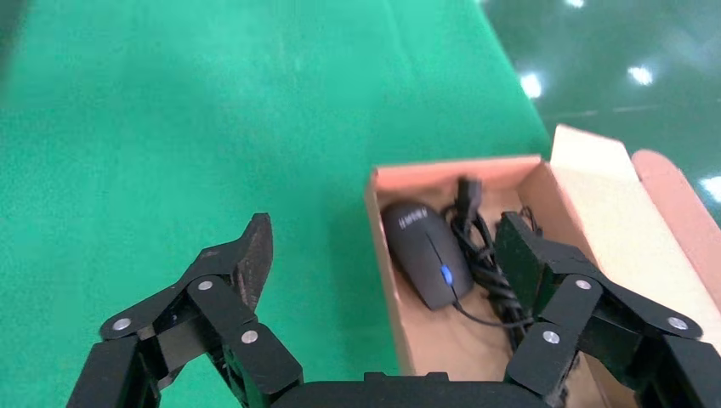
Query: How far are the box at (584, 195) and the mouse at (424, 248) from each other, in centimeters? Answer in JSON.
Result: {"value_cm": 19.5}
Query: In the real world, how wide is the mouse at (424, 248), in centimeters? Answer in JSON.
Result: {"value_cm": 5.5}
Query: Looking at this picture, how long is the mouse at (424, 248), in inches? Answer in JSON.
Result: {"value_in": 3.8}
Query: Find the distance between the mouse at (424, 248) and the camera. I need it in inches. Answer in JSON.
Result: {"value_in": 12.2}
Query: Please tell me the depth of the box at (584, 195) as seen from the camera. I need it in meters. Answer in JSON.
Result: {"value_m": 0.379}
